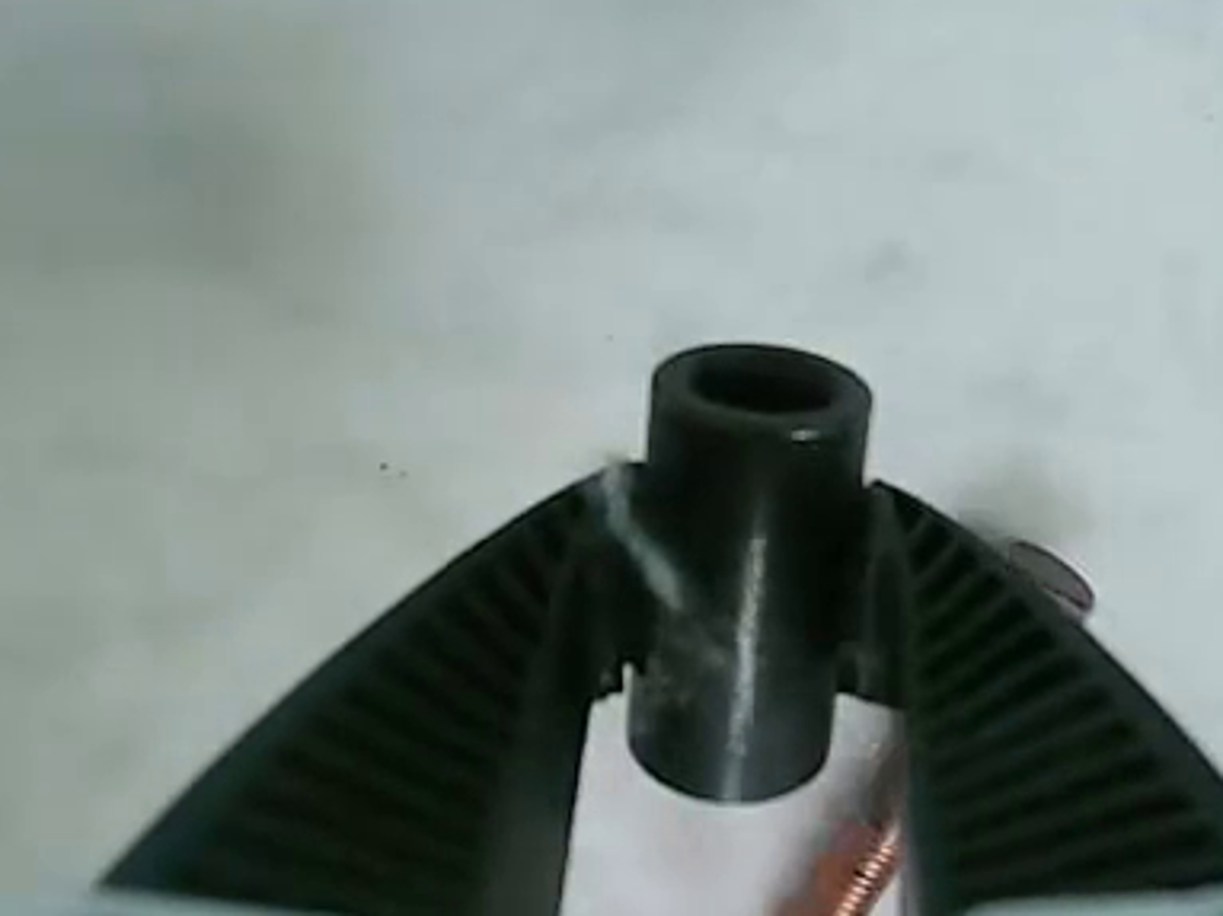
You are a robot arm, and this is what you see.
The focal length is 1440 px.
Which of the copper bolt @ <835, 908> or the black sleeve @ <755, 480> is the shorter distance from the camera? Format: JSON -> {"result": "black sleeve"}
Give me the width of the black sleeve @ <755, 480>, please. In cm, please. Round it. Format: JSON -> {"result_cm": 2}
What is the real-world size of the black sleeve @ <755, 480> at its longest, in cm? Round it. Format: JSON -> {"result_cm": 4}
